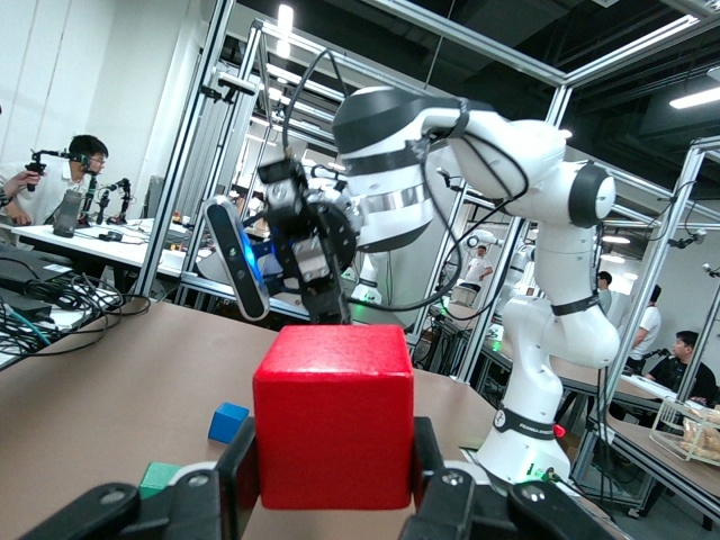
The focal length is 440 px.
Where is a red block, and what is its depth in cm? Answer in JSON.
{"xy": [331, 385], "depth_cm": 13.5}
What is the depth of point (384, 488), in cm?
14.0
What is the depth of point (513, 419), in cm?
94.7
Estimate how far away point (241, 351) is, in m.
1.240
